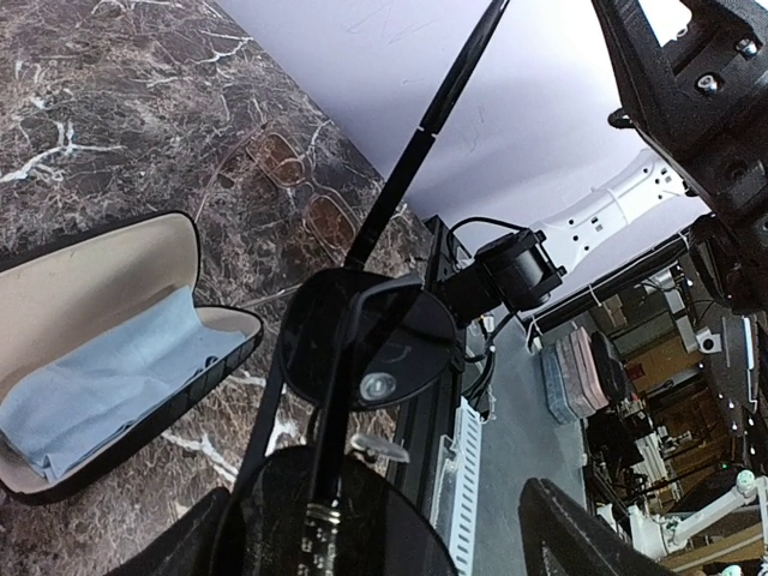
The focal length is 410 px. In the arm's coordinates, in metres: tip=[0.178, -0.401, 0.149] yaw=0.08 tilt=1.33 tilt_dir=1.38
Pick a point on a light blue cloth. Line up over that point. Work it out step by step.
Light blue cloth: at (84, 399)
Going straight down, the gripper lands at: (174, 539)
Error right in the picture ≈ -0.066 m
Error up in the picture ≈ 0.039 m
Picture right, in the arm's axes = (cos(yaw), sin(yaw)) = (cos(0.08), sin(0.08)) = (0.997, 0.080)
Picture up, in the arm's axes = (-sin(yaw), cos(yaw)) = (-0.080, 0.997)
Move = error right × picture right + error up × picture up = -0.066 × (0.997, 0.080) + 0.039 × (-0.080, 0.997) = (-0.069, 0.034) m
New position = tip + move = (0.178, -0.401) + (-0.069, 0.034) = (0.109, -0.367) m
Length of the move = √((-0.069)² + 0.034²) = 0.077 m
Already lined up (within 0.02 m)? 0.077 ≥ 0.02, so no
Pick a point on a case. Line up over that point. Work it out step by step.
Case: at (78, 287)
Going straight down, the gripper lands at: (174, 539)
Error right in the picture ≈ -0.091 m
Error up in the picture ≈ 0.089 m
Picture right, in the arm's axes = (cos(yaw), sin(yaw)) = (cos(0.08), sin(0.08)) = (0.997, 0.080)
Picture up, in the arm's axes = (-sin(yaw), cos(yaw)) = (-0.080, 0.997)
Move = error right × picture right + error up × picture up = -0.091 × (0.997, 0.080) + 0.089 × (-0.080, 0.997) = (-0.098, 0.081) m
New position = tip + move = (0.178, -0.401) + (-0.098, 0.081) = (0.080, -0.320) m
Length of the move = √((-0.098)² + 0.081²) = 0.127 m
Already lined up (within 0.02 m)? 0.127 ≥ 0.02, so no
